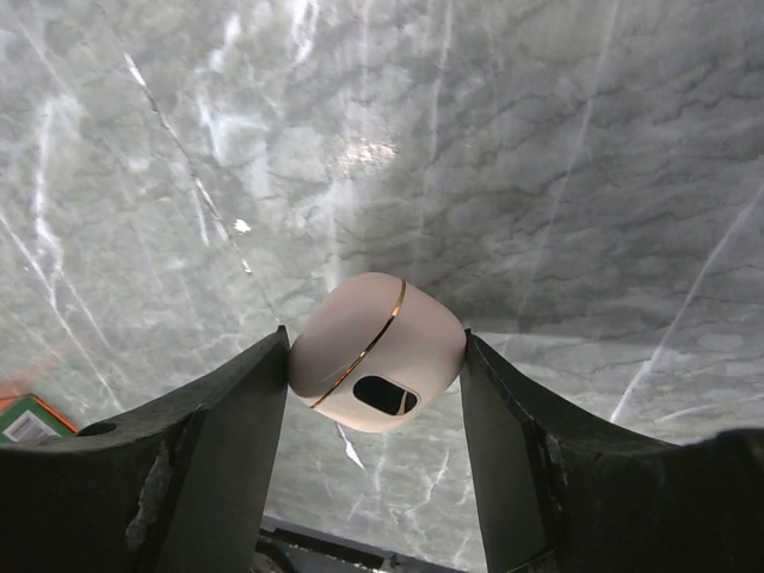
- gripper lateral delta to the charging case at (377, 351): right 0.2 cm
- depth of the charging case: 12.7 cm
